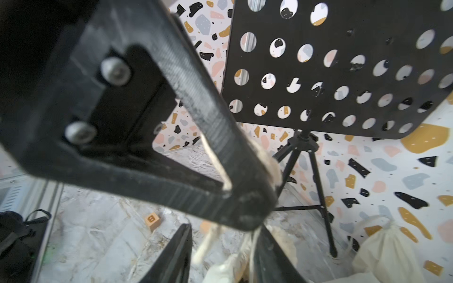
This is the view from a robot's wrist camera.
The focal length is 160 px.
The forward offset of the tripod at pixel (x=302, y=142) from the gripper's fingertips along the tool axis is 24.9 cm.
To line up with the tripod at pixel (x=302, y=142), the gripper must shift right.
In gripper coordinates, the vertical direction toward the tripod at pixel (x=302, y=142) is down.
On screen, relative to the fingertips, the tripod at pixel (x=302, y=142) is higher.
